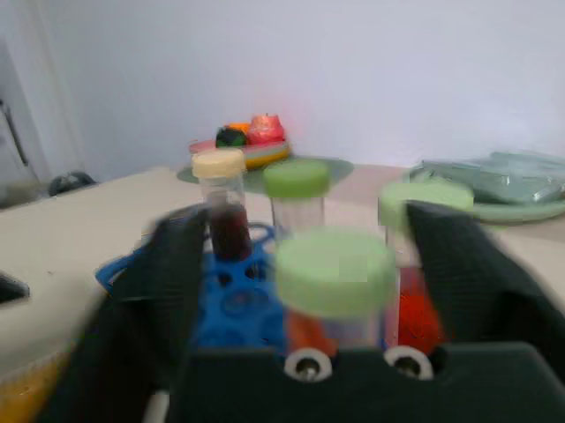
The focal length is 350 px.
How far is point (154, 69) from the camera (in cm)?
88.4
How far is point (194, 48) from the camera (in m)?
0.789
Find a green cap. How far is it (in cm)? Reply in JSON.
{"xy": [301, 178], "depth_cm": 16.0}
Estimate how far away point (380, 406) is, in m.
0.043
